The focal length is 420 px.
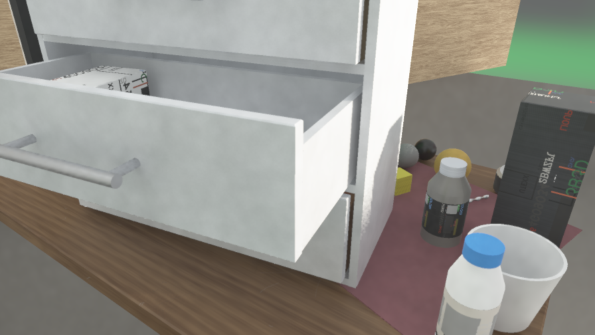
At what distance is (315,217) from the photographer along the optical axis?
33.0 cm

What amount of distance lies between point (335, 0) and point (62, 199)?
0.521 meters

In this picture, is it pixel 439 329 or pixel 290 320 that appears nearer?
pixel 439 329

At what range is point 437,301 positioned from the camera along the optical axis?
442 millimetres

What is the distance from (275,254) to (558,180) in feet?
1.069

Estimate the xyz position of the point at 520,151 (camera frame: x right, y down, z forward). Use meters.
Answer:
(0.243, -0.018, 0.451)

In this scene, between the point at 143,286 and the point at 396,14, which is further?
the point at 143,286

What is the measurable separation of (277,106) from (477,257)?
25.6 centimetres

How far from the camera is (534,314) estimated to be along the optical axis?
0.395 metres

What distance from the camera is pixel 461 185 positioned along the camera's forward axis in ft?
1.621

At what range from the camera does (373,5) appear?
332 millimetres

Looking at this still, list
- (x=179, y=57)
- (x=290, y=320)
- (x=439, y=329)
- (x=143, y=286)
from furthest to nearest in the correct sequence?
(x=179, y=57) → (x=143, y=286) → (x=290, y=320) → (x=439, y=329)

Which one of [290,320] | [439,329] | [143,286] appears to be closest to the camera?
[439,329]

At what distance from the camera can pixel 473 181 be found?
27.06 inches

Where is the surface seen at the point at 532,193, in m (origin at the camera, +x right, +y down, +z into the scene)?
(0.260, 0.029, 0.460)

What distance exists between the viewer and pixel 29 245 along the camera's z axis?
184.3 cm

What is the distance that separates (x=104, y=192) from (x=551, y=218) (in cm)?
45.8

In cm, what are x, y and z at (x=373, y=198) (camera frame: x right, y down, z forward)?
(8.3, 3.4, 45.6)

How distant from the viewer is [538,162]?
1.458ft

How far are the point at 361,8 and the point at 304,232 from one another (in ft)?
0.599

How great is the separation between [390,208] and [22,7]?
0.658 metres

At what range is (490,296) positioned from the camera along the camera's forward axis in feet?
1.080

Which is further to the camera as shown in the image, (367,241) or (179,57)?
(179,57)
